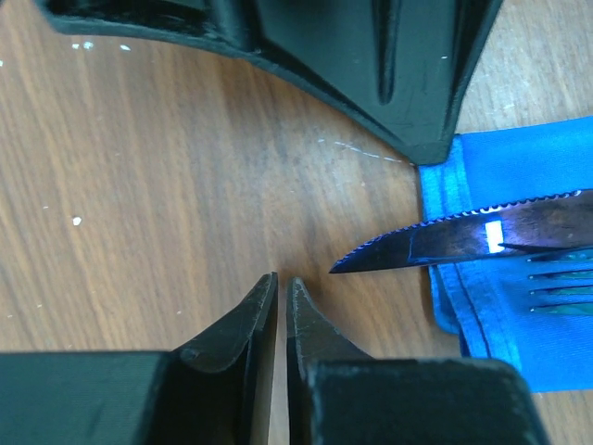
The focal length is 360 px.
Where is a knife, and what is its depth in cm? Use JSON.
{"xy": [542, 224], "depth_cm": 11.6}
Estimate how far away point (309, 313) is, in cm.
10.2
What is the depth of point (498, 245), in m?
0.118
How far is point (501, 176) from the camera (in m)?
0.120
